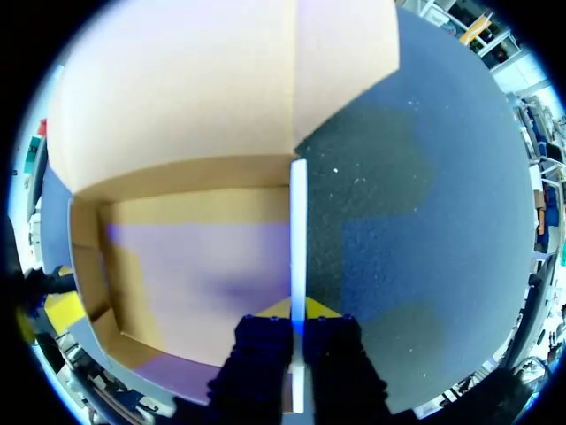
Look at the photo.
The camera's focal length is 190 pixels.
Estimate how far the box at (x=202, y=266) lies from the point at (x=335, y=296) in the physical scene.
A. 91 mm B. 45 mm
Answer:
A
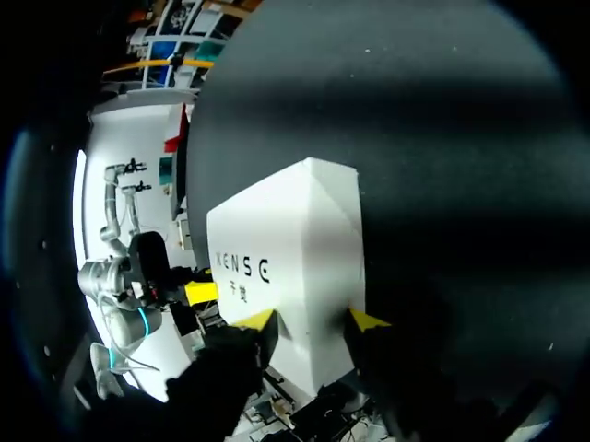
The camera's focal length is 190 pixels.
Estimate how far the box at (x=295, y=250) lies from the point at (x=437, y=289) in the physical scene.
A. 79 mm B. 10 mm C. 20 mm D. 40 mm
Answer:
A
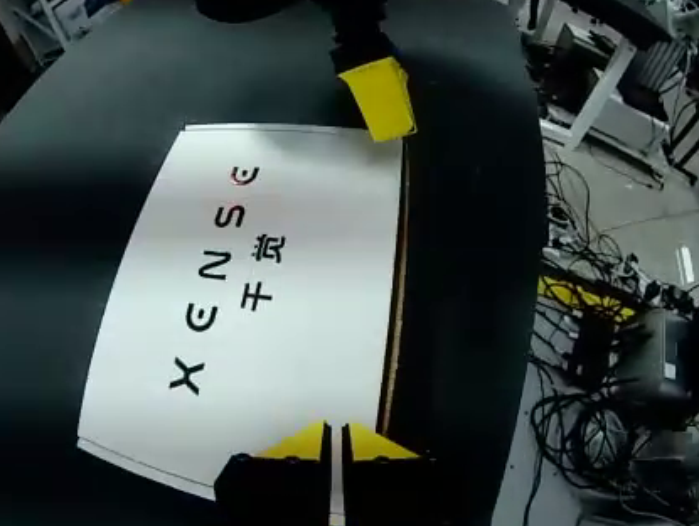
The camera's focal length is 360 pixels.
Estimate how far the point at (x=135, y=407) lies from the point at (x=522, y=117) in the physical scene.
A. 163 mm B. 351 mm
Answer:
B
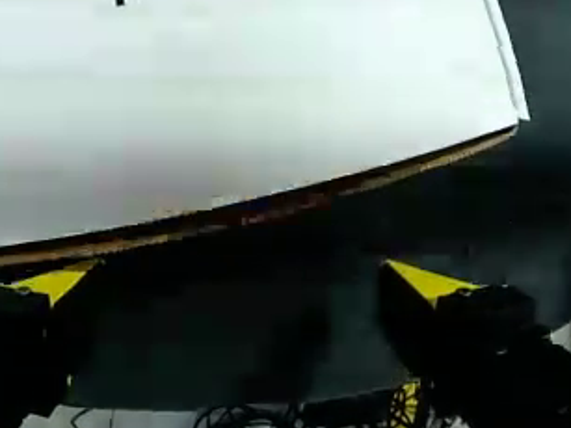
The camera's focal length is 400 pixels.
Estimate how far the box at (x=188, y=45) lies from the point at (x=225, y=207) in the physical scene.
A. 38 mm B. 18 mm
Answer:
A
